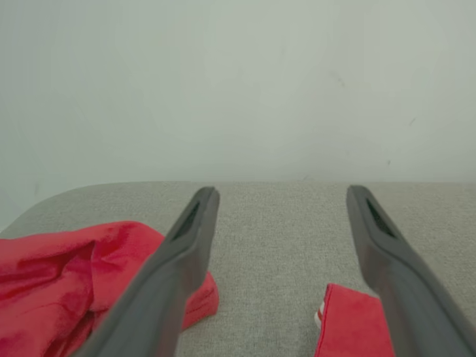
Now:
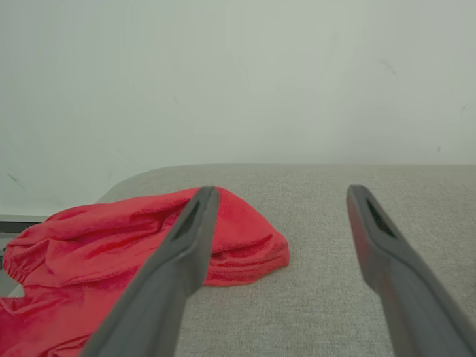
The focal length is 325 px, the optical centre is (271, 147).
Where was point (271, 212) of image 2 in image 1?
hidden
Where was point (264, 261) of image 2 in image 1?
[189, 308]
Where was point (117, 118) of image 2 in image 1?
[44, 126]
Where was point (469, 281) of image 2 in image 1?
hidden
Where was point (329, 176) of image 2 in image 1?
[273, 197]
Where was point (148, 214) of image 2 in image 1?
[41, 259]
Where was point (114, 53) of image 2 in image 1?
[41, 55]
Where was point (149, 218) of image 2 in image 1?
[45, 263]
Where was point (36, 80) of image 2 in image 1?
out of view
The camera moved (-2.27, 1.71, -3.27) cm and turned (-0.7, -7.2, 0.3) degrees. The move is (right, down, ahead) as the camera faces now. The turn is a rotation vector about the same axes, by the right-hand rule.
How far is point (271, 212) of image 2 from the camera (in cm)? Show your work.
Match in image 1: hidden, so can't triangulate
Depth ≈ 33.3 cm
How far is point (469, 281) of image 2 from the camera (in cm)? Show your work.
Match in image 1: hidden, so can't triangulate
Depth ≈ 23.6 cm
